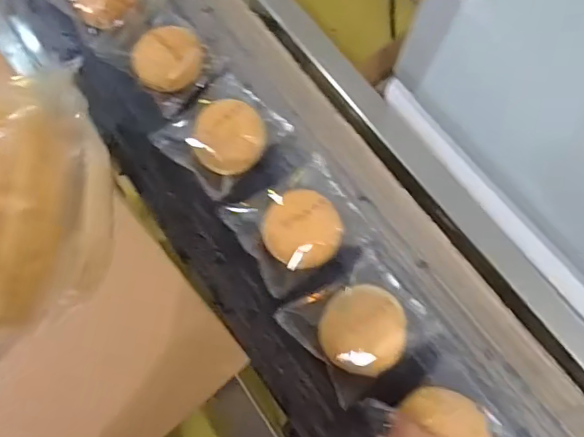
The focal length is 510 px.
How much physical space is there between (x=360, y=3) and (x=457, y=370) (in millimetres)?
1391

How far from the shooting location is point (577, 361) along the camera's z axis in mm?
642

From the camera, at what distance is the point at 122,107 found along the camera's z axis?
2.325 feet

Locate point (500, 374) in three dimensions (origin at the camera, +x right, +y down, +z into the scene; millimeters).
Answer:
(242, 185, 643)

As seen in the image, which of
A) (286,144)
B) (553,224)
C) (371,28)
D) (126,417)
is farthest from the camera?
(371,28)

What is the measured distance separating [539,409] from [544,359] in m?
0.057

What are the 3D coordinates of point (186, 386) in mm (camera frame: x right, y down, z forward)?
(-90, 143, 431)

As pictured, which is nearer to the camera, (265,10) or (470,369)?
(470,369)

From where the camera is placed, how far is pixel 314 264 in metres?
0.635

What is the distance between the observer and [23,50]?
2.484 ft

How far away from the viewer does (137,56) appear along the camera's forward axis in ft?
2.275

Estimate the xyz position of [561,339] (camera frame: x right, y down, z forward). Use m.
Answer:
(0.313, 0.142, 0.649)

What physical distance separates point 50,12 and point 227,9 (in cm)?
27.6

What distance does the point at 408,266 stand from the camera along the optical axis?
68.2 cm

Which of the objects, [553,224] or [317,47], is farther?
[553,224]

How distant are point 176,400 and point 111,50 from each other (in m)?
0.528

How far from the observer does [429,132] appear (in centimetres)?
87.8

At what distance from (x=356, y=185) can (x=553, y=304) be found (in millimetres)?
271

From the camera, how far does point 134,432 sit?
0.411 m

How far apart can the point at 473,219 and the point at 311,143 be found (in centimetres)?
23.1

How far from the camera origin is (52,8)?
2.426 feet

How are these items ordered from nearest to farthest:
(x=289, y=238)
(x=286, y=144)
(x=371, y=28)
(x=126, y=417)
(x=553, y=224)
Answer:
(x=126, y=417) < (x=289, y=238) < (x=286, y=144) < (x=553, y=224) < (x=371, y=28)
